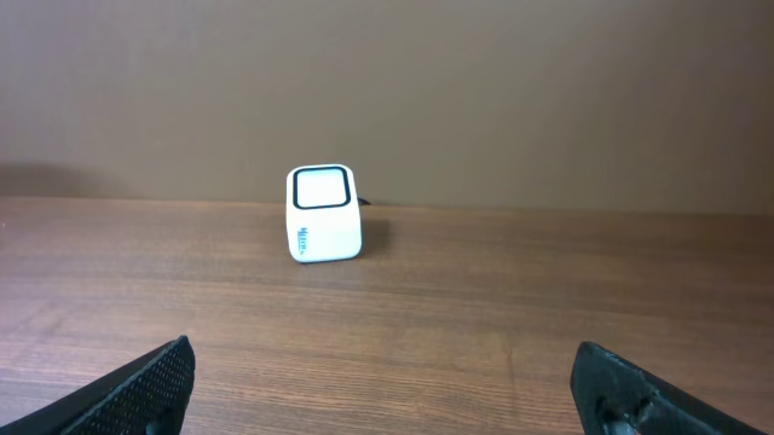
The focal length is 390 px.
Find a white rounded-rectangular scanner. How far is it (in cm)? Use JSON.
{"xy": [321, 209], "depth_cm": 48.3}
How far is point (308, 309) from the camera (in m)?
0.410
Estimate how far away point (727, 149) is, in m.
0.545
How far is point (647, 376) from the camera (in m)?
0.073
